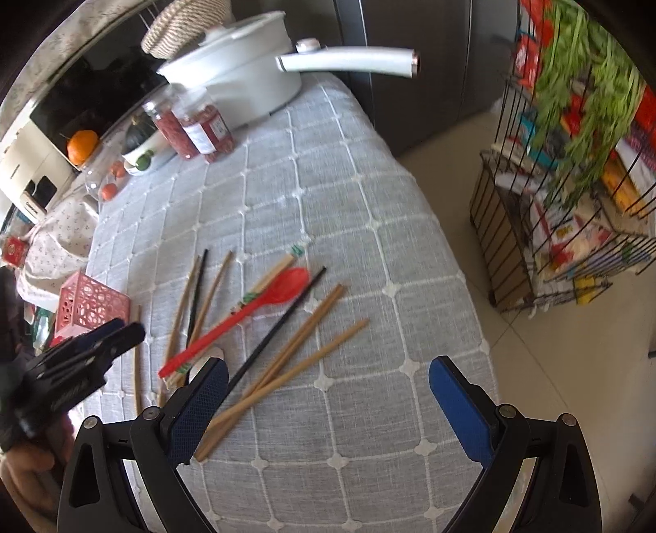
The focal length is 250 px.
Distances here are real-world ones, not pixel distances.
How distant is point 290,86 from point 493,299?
593 millimetres

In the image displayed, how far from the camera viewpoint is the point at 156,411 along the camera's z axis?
0.06m

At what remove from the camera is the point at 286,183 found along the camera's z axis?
28.8 cm

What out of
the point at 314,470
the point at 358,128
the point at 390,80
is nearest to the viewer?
the point at 314,470

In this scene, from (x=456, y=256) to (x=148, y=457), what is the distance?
2.009 ft

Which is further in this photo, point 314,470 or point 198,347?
point 198,347

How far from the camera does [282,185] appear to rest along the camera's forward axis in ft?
0.95

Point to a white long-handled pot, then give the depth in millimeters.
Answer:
(246,78), 263 millimeters

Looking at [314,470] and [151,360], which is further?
[151,360]

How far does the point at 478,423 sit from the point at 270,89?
1.493ft

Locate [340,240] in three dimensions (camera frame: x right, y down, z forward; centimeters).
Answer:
(1.0, -4.8, 24.6)

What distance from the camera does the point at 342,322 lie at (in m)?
0.22

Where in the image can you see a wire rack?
(574, 197)

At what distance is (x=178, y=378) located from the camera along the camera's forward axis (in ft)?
0.68

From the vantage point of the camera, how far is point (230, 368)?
222 mm

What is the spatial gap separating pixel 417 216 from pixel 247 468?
0.970 ft

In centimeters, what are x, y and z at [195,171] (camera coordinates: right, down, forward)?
(-22.1, -19.2, 34.0)

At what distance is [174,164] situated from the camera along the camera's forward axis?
364 millimetres

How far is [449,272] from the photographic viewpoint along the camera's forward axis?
0.21m
